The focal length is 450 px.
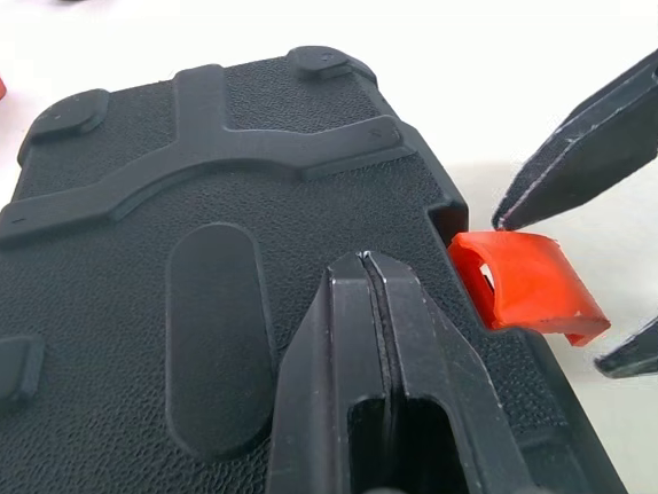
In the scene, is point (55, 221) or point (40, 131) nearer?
point (55, 221)

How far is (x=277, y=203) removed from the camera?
0.127 metres

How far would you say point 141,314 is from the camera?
10.8cm

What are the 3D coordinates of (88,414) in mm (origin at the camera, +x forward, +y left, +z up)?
(95, 52, -36)

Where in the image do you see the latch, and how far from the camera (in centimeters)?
[523,283], 10.9 centimeters

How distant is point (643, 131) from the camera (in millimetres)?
120

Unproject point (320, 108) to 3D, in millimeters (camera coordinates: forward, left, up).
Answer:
(156, 3, 48)

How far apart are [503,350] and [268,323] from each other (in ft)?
0.166

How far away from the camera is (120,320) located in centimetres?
10.8

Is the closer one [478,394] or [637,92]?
[478,394]

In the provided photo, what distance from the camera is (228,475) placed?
0.084 meters

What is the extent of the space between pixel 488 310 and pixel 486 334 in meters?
0.010

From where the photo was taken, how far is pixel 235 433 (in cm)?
8.7

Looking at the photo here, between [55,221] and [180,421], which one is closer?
[180,421]

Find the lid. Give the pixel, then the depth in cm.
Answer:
(188,196), 13.4 cm

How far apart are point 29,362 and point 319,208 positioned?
3.14 inches

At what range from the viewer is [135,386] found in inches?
3.82

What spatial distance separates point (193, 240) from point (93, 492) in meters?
0.062

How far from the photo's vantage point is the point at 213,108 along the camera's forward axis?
15.9 cm
